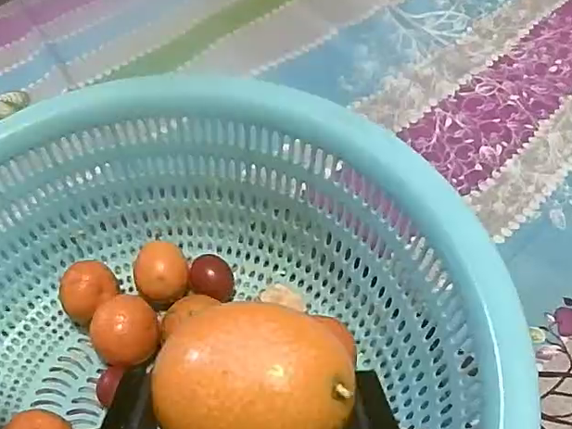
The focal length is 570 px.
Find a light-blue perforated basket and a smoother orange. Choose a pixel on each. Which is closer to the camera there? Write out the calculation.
Light-blue perforated basket: pixel (435, 258), depth ~ 24.3 cm
Smoother orange: pixel (249, 383), depth ~ 10.4 cm
Compare the depths: 10.4 < 24.3
Closer: smoother orange
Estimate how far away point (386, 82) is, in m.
0.433
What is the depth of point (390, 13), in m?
0.478
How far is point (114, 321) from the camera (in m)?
0.311
